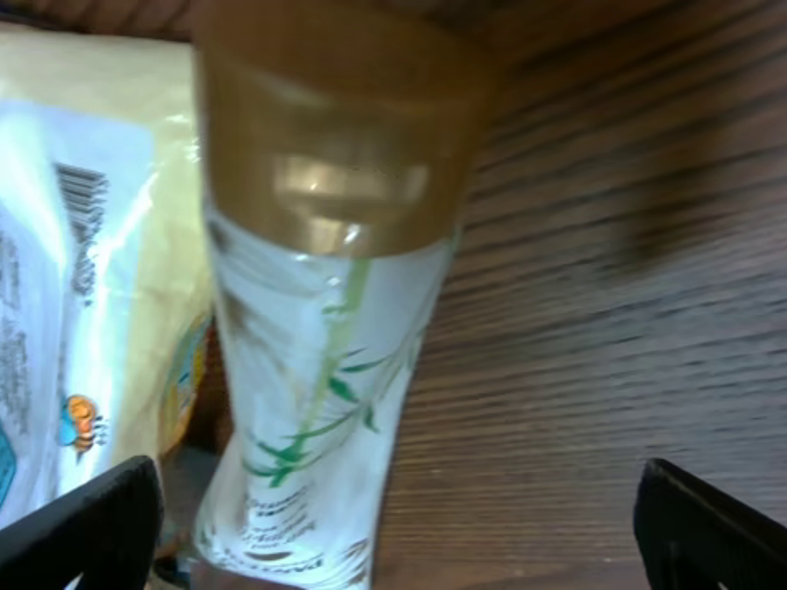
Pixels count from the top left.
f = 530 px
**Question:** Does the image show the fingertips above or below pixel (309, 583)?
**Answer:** above

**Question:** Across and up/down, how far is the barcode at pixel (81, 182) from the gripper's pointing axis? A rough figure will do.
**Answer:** left: 6 cm; up: 5 cm

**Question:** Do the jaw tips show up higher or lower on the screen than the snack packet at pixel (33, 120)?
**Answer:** lower

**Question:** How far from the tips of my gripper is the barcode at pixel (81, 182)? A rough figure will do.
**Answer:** roughly 9 cm

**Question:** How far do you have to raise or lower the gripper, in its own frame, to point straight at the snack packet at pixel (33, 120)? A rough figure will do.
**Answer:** up: 6 cm

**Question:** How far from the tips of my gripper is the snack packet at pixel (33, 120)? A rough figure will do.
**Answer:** roughly 10 cm

